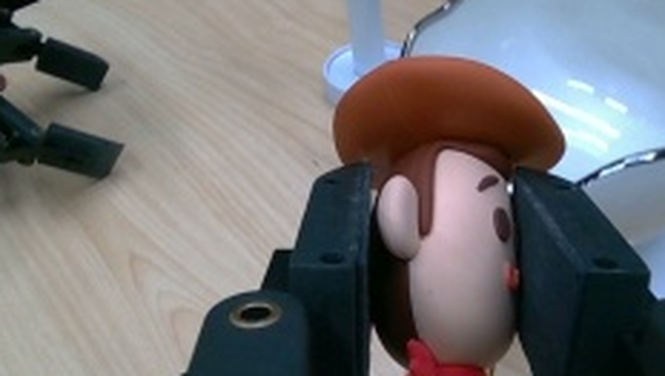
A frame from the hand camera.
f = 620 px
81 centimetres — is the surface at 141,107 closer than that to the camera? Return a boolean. True
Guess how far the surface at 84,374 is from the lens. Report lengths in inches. 11.1 inches
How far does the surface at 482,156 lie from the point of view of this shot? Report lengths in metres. 0.104 metres
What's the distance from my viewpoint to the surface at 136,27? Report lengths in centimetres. 49.8 centimetres
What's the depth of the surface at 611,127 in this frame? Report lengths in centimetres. 28.8 centimetres
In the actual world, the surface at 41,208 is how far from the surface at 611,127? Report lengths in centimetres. 30.9 centimetres
